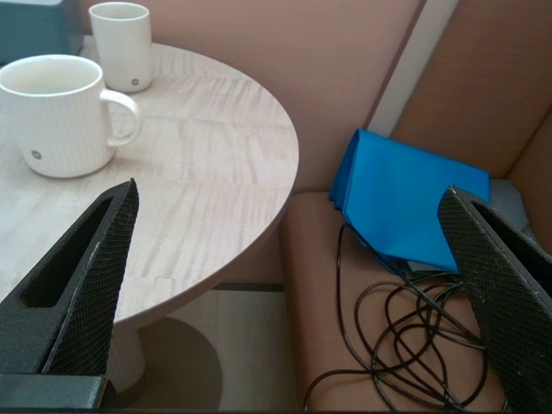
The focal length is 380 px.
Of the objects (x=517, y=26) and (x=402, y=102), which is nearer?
(x=517, y=26)

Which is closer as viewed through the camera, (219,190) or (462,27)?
(219,190)

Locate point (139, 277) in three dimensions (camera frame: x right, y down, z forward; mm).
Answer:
(-110, 56, 302)

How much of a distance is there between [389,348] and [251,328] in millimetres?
515

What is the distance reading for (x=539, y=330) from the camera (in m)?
0.077

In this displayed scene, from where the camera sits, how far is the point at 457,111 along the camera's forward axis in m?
0.723

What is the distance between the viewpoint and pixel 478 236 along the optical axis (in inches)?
3.89

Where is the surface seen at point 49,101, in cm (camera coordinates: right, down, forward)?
(-19.3, -9.0, 31.7)

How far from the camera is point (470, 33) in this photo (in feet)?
2.062

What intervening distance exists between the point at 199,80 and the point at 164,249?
0.338 m

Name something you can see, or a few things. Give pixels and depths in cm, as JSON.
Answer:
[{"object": "mug", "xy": [57, 115], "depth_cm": 32.7}]

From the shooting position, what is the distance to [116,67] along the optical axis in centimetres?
49.8

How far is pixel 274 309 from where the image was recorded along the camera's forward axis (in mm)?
1089

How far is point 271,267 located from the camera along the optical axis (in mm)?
1087

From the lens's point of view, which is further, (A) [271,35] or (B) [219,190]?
(A) [271,35]

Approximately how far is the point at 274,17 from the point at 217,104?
0.848ft

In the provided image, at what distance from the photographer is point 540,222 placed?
0.717 meters

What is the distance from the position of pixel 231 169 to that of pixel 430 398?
43.5cm
